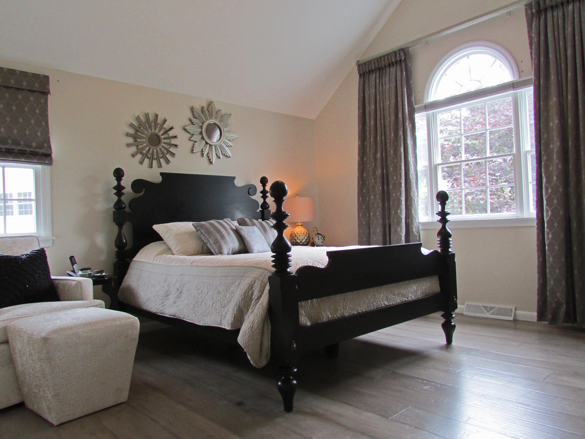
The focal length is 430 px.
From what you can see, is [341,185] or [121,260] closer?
[121,260]

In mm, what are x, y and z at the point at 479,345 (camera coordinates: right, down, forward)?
(1344, 902, 3076)

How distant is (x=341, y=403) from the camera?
2.13 m

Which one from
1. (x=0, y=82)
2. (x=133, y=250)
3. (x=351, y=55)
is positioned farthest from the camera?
(x=351, y=55)

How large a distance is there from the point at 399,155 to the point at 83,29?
3053mm

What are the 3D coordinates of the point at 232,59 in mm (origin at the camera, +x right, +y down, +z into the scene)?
(-593, -1581, 4185)

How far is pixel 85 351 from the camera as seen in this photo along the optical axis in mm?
2098

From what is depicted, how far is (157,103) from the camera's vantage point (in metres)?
4.04

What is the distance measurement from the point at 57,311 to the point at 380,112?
359 centimetres

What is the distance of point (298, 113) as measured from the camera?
210 inches

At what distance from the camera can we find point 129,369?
226 cm

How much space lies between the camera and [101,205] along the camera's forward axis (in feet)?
12.0

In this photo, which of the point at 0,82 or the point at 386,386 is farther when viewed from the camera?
the point at 0,82

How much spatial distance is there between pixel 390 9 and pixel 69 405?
4.62 m

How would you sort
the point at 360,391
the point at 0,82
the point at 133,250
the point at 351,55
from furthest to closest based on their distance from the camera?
the point at 351,55, the point at 133,250, the point at 0,82, the point at 360,391

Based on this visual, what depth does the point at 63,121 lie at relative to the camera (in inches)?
136

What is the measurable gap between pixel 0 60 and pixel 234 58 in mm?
1955

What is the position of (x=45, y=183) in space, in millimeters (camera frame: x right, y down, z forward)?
(-1957, -284, 3354)

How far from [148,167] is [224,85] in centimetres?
119

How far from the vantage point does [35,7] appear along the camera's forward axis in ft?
9.72

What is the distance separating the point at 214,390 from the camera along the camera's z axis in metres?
2.37

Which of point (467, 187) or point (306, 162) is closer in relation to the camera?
point (467, 187)

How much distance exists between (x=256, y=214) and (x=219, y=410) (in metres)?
2.78
